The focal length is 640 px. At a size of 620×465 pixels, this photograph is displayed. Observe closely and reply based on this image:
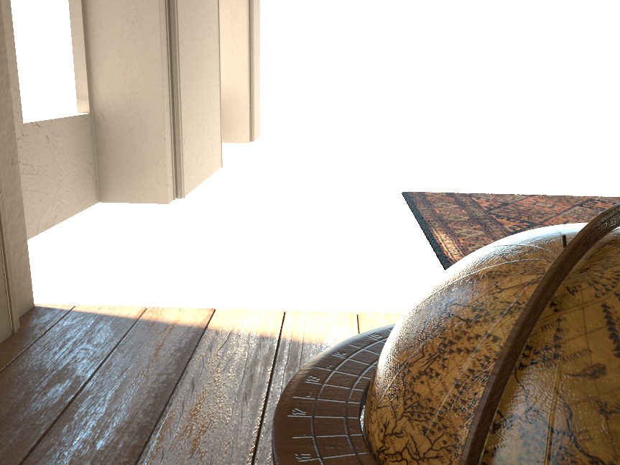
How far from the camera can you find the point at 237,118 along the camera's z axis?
52.2 ft

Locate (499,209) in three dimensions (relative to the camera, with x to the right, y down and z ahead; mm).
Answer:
(2492, -301, 8318)

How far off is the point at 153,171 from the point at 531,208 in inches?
197

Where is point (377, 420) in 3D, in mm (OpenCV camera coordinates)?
(126, 351, 1175)

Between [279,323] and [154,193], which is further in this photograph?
[154,193]

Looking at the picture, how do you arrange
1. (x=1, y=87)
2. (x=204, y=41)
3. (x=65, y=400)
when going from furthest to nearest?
(x=204, y=41) → (x=1, y=87) → (x=65, y=400)

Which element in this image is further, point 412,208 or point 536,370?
point 412,208

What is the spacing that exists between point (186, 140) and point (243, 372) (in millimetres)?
5854

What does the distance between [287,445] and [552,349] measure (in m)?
0.52

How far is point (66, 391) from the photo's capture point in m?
3.41

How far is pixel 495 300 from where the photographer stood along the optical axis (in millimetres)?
1067

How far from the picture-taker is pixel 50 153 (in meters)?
6.98

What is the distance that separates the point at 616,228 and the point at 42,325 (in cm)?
397

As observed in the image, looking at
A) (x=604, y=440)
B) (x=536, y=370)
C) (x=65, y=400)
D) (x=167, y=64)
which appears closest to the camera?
(x=604, y=440)

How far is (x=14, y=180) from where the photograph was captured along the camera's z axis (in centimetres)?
435

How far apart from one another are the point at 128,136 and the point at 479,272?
7.62 meters

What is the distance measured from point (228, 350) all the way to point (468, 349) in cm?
306

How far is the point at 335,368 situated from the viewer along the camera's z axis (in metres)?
1.50

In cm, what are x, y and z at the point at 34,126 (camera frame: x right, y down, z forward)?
(-280, -107, 659)

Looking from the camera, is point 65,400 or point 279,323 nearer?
point 65,400

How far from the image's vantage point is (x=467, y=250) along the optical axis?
627cm

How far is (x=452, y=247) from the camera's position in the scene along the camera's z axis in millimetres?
6360

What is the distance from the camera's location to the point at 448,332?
3.57ft
